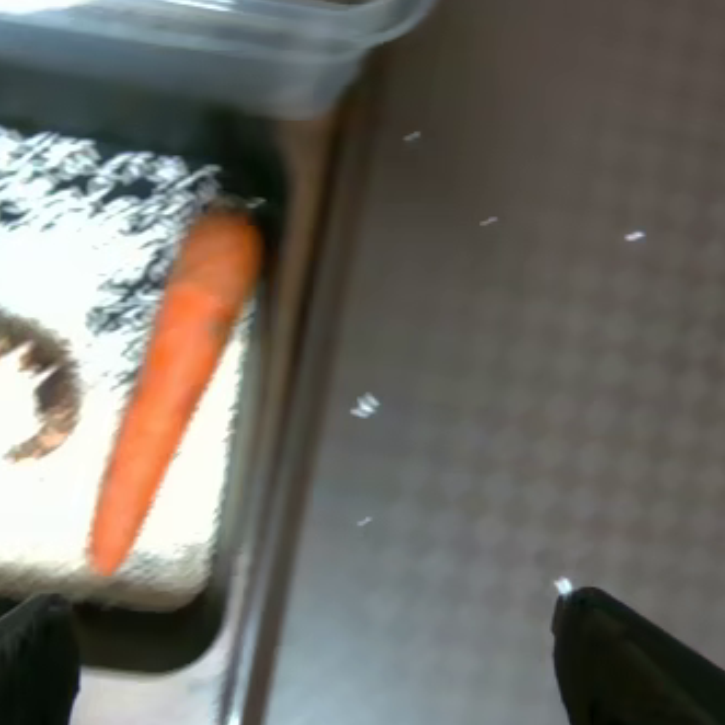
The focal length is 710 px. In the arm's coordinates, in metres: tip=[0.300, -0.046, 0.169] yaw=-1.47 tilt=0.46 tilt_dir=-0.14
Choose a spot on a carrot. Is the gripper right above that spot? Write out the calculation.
Carrot: at (217, 257)
Spot straight below the gripper: (260, 464)
Offset right in the picture ≈ -0.016 m
Offset up in the picture ≈ 0.071 m
Picture right, in the arm's axes = (cos(yaw), sin(yaw)) = (cos(-1.47), sin(-1.47)) = (0.101, -0.995)
Picture up, in the arm's axes = (-sin(yaw), cos(yaw)) = (0.995, 0.101)
Move = offset right × picture right + offset up × picture up = -0.016 × (0.101, -0.995) + 0.071 × (0.995, 0.101) = (0.069, 0.023) m
New position = tip + move = (0.300, -0.046) + (0.069, 0.023) = (0.369, -0.023) m
Distance to move = √(0.069² + 0.023²) = 0.073 m
Lined up (within 0.02 m)? 0.073 ≥ 0.02, so no
